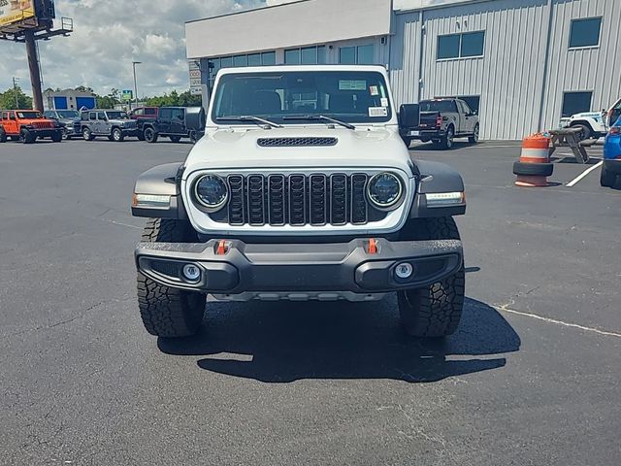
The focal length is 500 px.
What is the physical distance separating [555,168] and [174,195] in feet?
43.0

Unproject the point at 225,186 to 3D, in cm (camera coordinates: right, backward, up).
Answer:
(-53, -308, 29)

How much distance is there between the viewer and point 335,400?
117 inches

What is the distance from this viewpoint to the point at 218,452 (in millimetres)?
2508

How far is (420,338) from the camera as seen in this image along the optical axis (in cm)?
375

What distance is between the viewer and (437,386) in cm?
312

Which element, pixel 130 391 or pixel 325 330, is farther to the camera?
pixel 325 330

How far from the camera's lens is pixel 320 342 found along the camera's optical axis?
3.73 metres

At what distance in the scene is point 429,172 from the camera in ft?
10.8

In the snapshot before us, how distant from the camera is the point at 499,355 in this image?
3.49 metres

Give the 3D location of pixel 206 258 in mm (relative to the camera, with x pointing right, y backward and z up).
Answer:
(-598, -2844, -148)

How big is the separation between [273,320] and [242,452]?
1669mm

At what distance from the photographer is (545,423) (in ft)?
8.89

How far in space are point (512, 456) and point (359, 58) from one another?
1164 inches

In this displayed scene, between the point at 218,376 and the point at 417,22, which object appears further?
the point at 417,22

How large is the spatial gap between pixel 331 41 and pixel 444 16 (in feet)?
22.9

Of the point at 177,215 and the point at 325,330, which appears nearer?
the point at 177,215

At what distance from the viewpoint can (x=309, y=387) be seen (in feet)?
10.2

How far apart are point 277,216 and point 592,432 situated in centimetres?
210

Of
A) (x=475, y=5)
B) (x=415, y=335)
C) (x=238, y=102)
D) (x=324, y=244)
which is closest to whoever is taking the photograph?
(x=324, y=244)

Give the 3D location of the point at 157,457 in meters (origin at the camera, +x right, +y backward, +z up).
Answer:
(-0.76, -2.47, -1.12)

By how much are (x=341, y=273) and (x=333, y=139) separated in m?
1.08

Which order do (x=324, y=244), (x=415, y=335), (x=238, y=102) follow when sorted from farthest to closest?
1. (x=238, y=102)
2. (x=415, y=335)
3. (x=324, y=244)
